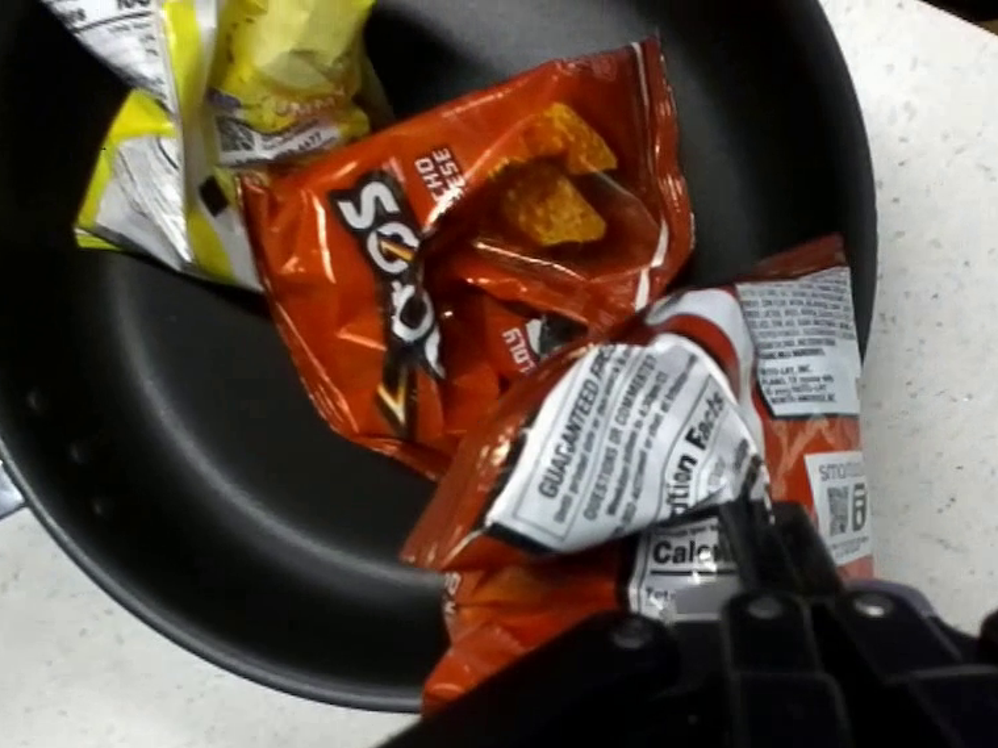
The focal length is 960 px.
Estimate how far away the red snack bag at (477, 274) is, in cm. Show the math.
True size ≈ 13.0 cm
Endpoints: (289, 346), (686, 195)
Apparent size = √((686 - 289)² + (346 - 195)²) = 425 px
Depth = focal length · true size / apparent size = 960 · 13.0 / 425 = 29.4 cm
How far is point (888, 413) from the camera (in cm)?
34.0
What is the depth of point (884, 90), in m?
0.320
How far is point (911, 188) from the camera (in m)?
0.325
